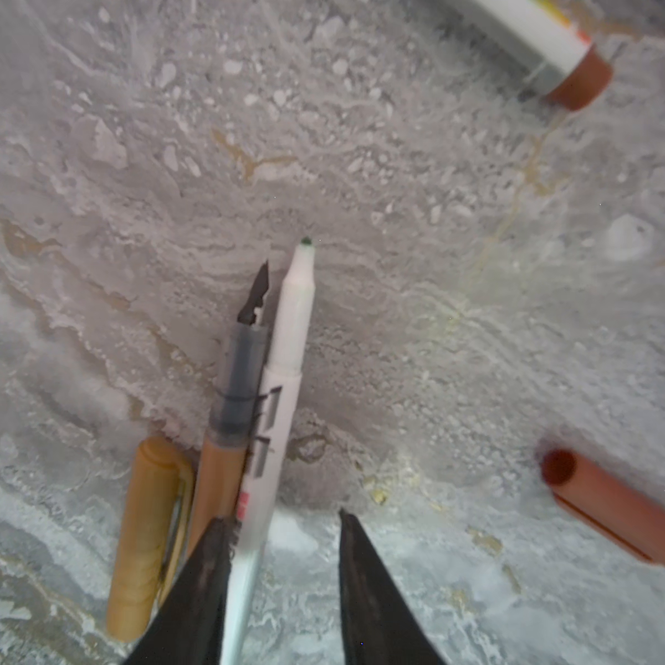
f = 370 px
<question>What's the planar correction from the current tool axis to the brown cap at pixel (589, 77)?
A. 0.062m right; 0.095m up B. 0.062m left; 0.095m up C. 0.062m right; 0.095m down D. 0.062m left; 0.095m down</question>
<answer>A.</answer>
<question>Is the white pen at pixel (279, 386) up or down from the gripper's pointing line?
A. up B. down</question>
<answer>A.</answer>
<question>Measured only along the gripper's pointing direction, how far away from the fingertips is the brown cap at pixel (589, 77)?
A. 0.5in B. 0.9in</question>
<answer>B.</answer>
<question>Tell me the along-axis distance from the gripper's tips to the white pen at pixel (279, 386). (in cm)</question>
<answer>1.5cm.</answer>
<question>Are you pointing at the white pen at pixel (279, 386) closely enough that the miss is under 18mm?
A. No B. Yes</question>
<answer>A.</answer>
